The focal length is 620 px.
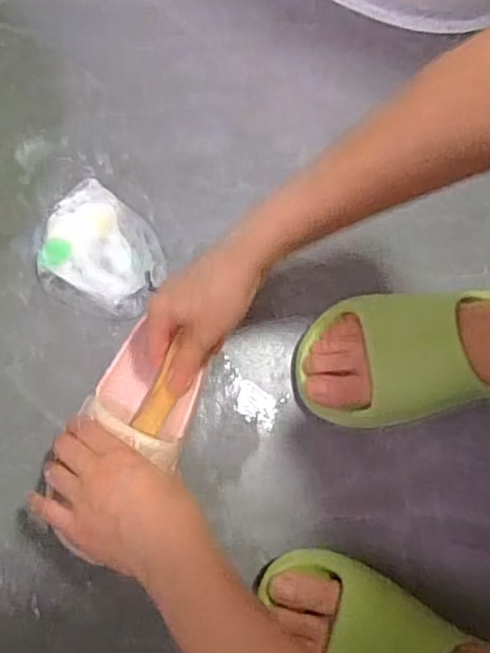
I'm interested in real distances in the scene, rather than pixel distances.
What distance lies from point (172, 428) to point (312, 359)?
137 millimetres

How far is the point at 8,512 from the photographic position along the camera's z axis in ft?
1.670

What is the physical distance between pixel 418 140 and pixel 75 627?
1.451ft

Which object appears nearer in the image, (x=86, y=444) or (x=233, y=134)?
(x=86, y=444)

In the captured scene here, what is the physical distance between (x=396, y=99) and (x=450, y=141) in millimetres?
39

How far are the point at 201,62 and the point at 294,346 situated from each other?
12.61 inches

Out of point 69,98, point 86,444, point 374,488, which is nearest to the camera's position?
point 86,444

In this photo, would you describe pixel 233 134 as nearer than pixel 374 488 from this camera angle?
No

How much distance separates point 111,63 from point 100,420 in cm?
39.1

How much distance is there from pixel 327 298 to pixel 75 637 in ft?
1.213

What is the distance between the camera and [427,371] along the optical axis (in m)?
0.545

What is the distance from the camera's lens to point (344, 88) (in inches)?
26.02

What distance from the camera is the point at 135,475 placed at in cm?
43.2

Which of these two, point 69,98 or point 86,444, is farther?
point 69,98

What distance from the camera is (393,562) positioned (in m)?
0.542

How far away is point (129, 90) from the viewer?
2.065 ft

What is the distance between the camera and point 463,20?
0.701 meters

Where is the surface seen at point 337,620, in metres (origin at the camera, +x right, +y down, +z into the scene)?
(0.063, 0.215, 0.474)

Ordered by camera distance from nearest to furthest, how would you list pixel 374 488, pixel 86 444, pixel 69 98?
pixel 86 444
pixel 374 488
pixel 69 98

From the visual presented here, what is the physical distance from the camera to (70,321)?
55.6 cm

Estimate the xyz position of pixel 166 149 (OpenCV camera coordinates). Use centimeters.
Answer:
(-8.3, -17.9, 61.5)

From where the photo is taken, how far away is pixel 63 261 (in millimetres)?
545

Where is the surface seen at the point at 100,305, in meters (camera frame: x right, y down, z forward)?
(-0.137, -0.020, 0.557)
